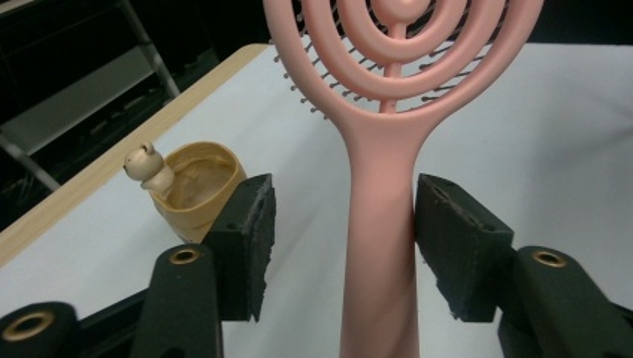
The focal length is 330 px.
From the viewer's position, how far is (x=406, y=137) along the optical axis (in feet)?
0.30

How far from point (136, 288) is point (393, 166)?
26.9 cm

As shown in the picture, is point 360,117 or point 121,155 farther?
point 121,155

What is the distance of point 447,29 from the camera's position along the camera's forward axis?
8.6 centimetres

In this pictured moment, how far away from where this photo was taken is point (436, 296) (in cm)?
22.5

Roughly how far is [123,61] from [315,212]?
1.75m

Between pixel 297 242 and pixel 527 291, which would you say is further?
pixel 297 242

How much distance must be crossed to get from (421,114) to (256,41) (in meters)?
1.50

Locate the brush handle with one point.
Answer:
[381, 224]

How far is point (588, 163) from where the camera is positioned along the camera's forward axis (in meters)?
0.28

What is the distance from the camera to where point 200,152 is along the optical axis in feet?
0.89

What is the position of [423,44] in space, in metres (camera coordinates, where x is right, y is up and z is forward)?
(0.028, 0.036, 0.086)

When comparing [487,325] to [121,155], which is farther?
[121,155]

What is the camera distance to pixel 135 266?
0.951 ft

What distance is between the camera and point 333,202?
0.30 meters

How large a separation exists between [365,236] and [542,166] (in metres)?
0.27

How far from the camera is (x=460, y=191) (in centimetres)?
8.9

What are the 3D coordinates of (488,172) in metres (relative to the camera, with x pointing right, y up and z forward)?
(0.156, 0.006, 0.292)
